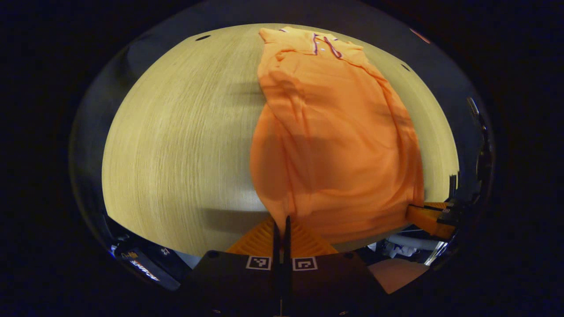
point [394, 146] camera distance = 179 millimeters.
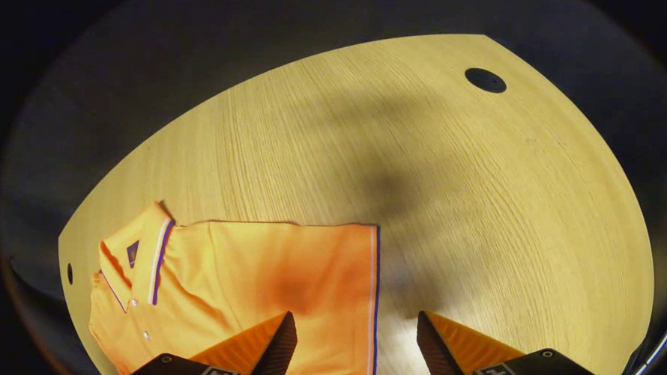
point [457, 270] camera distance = 147 millimeters.
